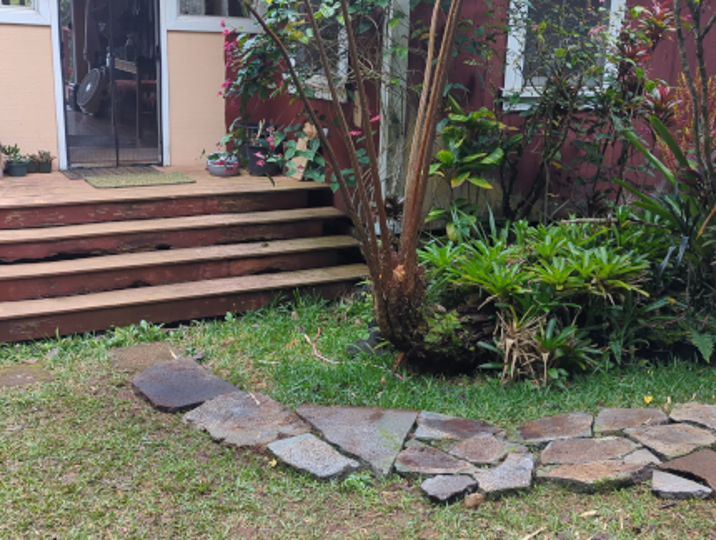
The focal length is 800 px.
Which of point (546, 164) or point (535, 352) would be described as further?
point (546, 164)

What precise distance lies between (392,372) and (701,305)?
6.80ft

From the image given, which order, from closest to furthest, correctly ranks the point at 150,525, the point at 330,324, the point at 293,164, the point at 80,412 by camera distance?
1. the point at 150,525
2. the point at 80,412
3. the point at 330,324
4. the point at 293,164

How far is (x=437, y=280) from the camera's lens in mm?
5074

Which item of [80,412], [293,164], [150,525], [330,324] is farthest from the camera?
[293,164]

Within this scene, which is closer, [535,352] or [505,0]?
[535,352]

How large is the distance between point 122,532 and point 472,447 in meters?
1.57

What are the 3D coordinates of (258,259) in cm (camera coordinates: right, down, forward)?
(-77, -9, 633)

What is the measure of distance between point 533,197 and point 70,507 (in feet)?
13.8

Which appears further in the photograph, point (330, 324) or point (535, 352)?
point (330, 324)

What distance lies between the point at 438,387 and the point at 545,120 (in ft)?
8.39

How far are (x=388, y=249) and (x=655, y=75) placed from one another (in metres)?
4.04

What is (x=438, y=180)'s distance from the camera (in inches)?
252

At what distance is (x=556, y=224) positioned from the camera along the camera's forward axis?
19.4 feet

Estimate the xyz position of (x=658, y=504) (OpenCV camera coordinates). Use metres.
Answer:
(1.26, 0.98, 3.29)

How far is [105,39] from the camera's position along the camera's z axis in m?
8.29

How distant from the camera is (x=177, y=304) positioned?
19.3 ft

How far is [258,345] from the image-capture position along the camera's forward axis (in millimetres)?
5363

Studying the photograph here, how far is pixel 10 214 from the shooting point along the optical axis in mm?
5928

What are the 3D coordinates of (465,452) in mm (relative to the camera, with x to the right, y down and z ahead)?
(503, 852, 3725)

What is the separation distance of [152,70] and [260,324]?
3.77m

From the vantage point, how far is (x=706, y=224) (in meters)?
4.89

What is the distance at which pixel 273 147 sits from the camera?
734 cm
